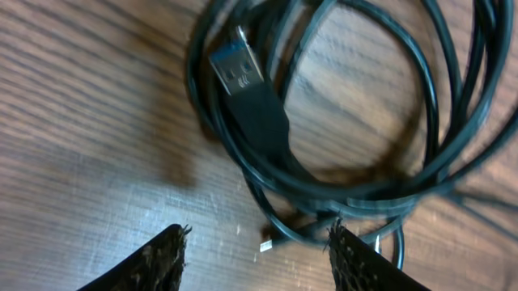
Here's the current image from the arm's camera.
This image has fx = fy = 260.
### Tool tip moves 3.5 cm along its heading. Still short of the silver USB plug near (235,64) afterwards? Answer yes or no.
No.

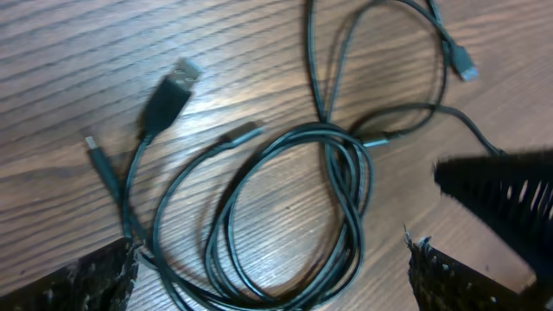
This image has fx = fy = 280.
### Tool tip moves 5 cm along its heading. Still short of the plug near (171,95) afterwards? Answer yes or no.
Yes.

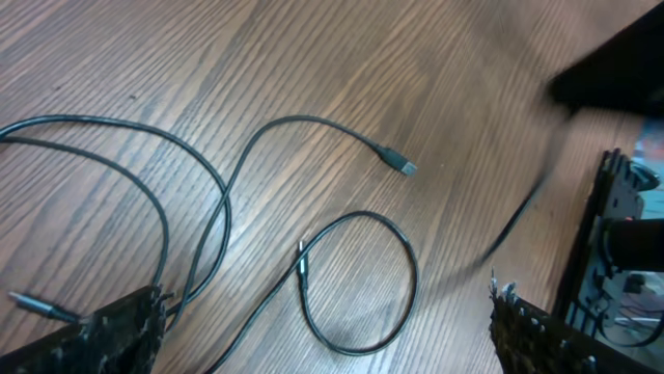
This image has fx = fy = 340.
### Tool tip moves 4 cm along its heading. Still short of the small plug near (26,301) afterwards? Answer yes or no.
Yes.

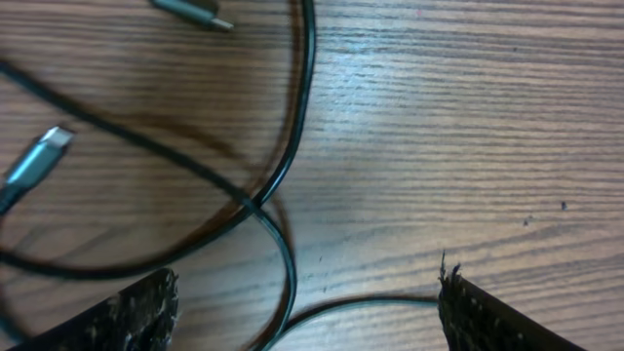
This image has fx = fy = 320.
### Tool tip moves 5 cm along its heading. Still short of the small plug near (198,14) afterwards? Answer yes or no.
Yes.

